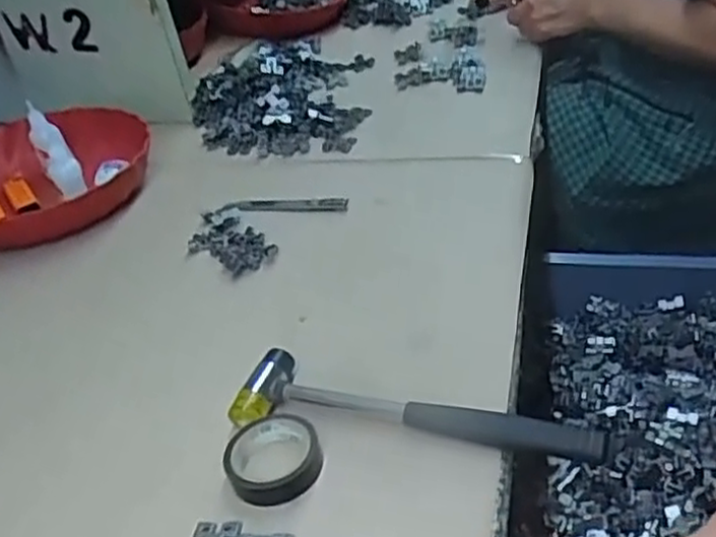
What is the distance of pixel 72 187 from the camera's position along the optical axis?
81.3 cm

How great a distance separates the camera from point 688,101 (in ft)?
2.923

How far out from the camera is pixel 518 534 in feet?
2.137

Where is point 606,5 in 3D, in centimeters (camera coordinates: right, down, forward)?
(31.1, -32.8, 90.9)

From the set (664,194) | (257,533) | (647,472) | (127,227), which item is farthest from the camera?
(664,194)

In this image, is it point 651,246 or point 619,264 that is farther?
point 651,246

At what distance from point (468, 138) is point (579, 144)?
0.752 ft

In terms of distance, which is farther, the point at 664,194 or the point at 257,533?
the point at 664,194

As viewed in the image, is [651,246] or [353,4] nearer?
[651,246]

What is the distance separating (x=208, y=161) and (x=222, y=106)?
4.85 inches

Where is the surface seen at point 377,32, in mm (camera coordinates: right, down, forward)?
(32, -365, 1162)

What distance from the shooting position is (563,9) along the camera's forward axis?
36.84 inches

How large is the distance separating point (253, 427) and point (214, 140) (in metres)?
0.506

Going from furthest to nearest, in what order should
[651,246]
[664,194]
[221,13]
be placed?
[221,13]
[651,246]
[664,194]

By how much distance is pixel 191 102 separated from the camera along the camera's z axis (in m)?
0.983

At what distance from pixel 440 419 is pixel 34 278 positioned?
44.0 centimetres

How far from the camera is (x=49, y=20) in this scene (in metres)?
0.975

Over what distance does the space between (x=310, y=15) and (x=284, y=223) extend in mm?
634

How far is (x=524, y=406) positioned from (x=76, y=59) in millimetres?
710

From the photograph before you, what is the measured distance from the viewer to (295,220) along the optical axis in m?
0.724

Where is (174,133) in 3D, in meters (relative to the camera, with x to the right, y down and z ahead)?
(-0.233, -0.172, 0.981)

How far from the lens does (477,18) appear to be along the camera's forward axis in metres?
1.093

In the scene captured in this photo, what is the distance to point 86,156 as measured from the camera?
91.6 cm
